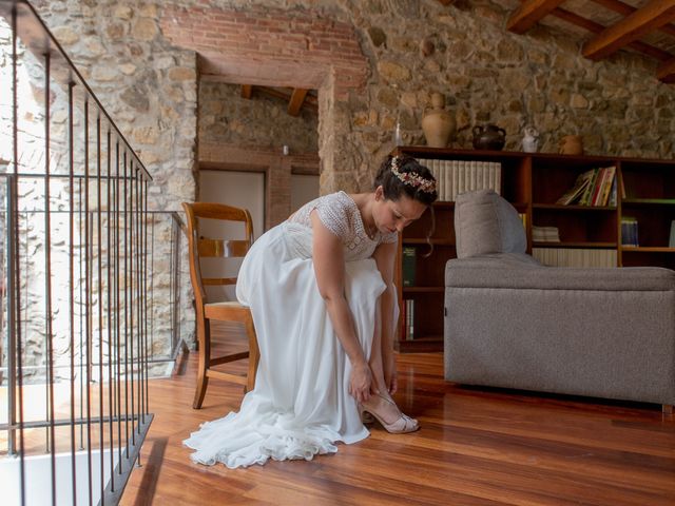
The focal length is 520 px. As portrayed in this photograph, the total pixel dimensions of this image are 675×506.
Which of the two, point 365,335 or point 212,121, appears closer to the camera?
point 365,335

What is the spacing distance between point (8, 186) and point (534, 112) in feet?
13.7

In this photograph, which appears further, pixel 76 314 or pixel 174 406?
pixel 76 314

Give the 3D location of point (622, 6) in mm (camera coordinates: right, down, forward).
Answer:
(2145, -1851, 3893)

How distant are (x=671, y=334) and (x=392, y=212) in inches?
52.1

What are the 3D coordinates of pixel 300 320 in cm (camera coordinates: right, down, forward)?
(-14, 25, 188)

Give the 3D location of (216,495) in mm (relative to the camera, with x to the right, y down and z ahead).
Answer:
(-314, 633, 1348)

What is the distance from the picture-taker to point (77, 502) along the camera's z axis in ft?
4.98

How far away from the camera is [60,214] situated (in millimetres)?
3752

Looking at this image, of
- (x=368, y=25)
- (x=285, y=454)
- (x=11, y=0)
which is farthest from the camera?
(x=368, y=25)

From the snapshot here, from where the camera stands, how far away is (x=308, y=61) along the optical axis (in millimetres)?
4012

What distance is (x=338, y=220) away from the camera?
1.81 metres

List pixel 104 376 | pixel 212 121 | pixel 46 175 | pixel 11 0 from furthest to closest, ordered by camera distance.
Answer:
pixel 212 121, pixel 104 376, pixel 46 175, pixel 11 0

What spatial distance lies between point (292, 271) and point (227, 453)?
2.14 ft

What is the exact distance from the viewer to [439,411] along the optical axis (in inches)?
85.7

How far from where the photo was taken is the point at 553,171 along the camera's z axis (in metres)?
4.34

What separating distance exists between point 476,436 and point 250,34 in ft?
10.8

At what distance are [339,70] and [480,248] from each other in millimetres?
2139

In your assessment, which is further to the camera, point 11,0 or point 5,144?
point 5,144

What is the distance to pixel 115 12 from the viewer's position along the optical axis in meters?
3.81

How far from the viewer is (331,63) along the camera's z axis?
4043 millimetres

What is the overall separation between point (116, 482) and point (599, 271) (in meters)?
2.03

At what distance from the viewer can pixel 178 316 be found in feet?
12.6
